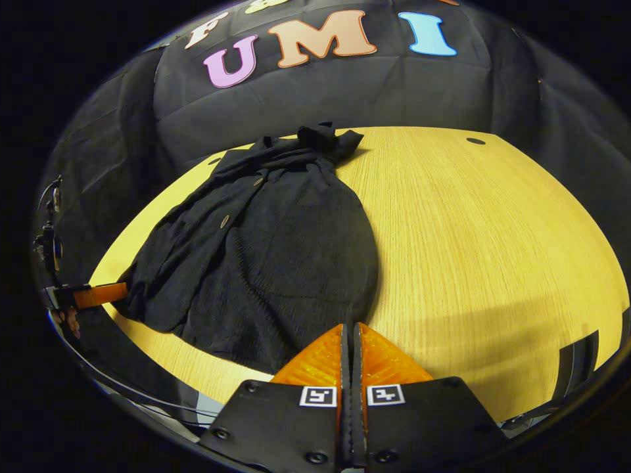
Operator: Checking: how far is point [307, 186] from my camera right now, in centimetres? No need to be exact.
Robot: 29 cm
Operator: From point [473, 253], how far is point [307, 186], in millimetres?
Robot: 224 mm
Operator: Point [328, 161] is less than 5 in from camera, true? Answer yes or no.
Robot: No
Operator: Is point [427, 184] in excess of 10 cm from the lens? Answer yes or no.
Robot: Yes
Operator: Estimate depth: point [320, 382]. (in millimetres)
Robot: 71 mm
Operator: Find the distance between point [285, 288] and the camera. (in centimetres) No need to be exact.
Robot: 17 cm
